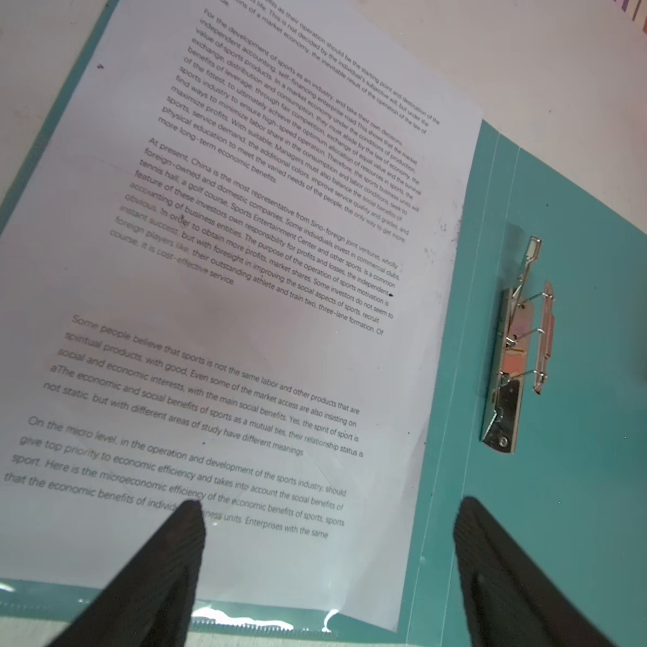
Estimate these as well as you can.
(1) If the wrist turned the camera away from the metal clip, would it be turning right or left?
1) right
2) left
Solution: 2
(2) Suppose a hand presses on the camera-view right side of the metal clip and shoves it sideways; will the metal clip go away from the gripper or toward the gripper?
1) toward the gripper
2) away from the gripper
Solution: 1
